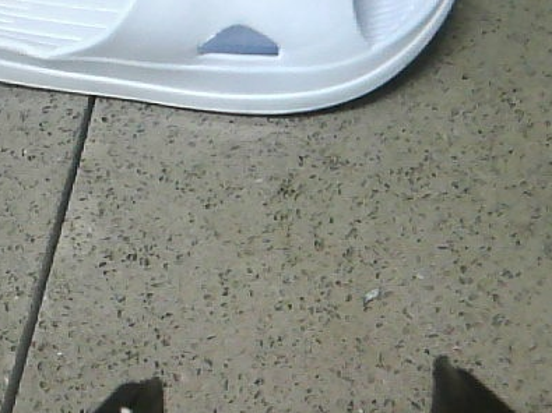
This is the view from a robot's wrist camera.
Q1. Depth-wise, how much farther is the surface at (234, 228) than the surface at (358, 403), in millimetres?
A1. 36 mm

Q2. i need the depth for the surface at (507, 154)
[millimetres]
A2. 273 mm

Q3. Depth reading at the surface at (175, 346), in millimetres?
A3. 236 mm

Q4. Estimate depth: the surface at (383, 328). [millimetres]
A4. 236 mm

